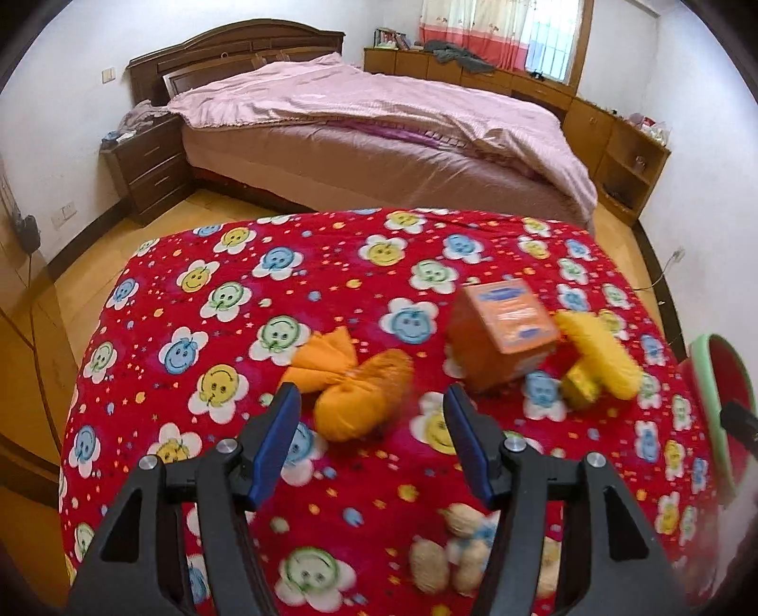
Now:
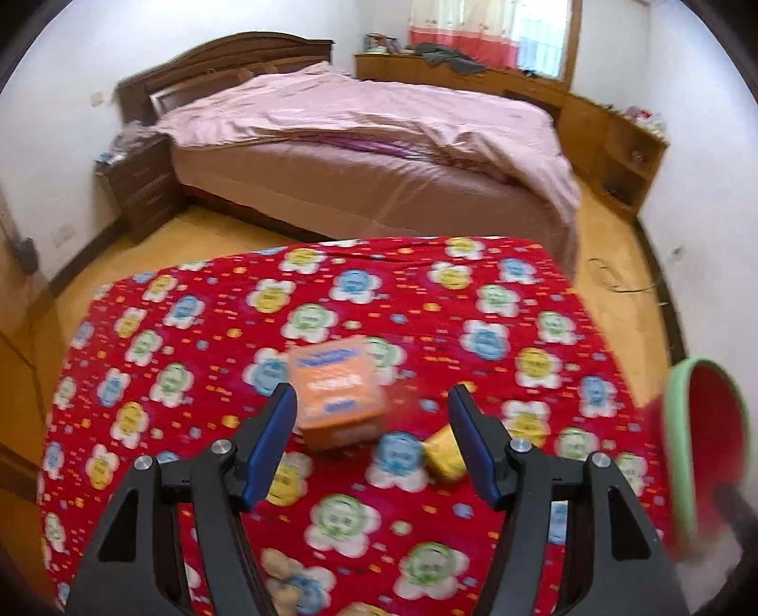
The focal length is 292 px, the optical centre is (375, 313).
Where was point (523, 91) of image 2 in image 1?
[531, 92]
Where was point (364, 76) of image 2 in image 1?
[374, 69]
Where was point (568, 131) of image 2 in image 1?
[573, 133]
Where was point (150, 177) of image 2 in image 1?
[160, 157]
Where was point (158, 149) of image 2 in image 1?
[169, 129]
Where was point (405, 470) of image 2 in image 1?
[548, 403]
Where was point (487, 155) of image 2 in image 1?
[516, 151]
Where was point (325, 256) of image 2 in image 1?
[423, 220]
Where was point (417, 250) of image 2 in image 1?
[500, 224]
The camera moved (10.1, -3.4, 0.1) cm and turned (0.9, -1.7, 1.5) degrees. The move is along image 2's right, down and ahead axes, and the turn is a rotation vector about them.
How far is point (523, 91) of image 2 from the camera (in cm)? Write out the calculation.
Match in image 1: (531, 92)
Lens distortion: too large to triangulate
Depth ≈ 190.8 cm
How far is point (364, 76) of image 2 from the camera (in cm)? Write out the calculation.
Match in image 1: (374, 69)
Lens distortion: too large to triangulate
Depth ≈ 252.0 cm
